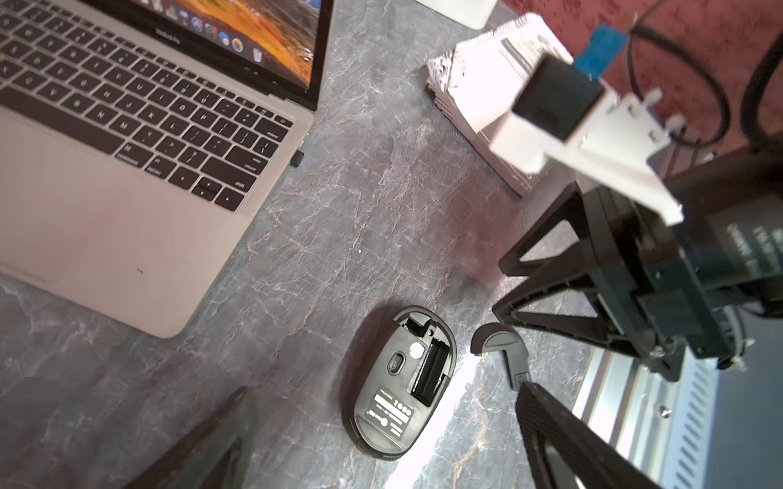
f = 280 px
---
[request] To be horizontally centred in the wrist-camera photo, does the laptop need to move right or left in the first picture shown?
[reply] right
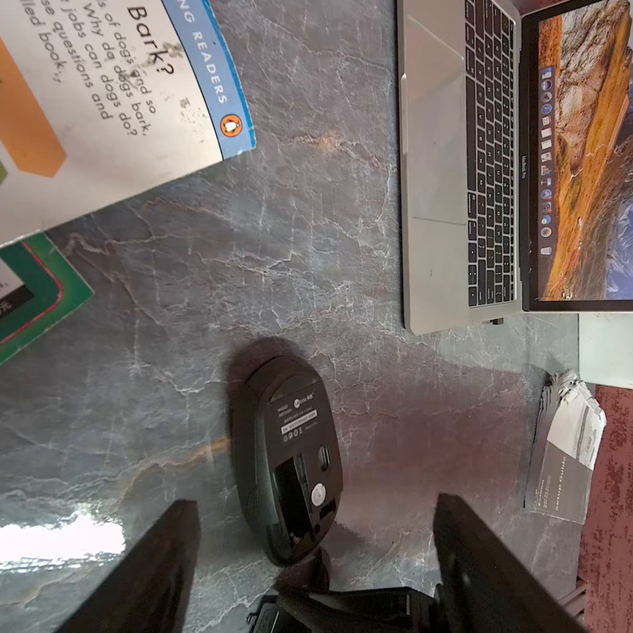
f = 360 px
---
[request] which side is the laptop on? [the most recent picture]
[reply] right
